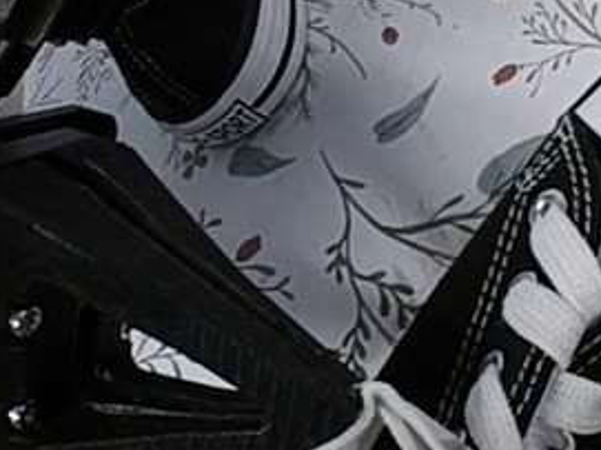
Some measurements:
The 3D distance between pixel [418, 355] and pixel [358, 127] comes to 9.7 cm.
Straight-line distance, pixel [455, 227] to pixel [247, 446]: 9.4 cm.
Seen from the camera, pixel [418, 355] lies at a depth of 16.2 cm.
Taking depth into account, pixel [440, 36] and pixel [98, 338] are 14.1 cm apart.
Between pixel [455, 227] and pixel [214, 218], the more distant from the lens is pixel [214, 218].
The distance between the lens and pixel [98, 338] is 15.7 cm.
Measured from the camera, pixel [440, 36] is 23.0 cm away.
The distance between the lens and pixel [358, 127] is 23.9 cm.
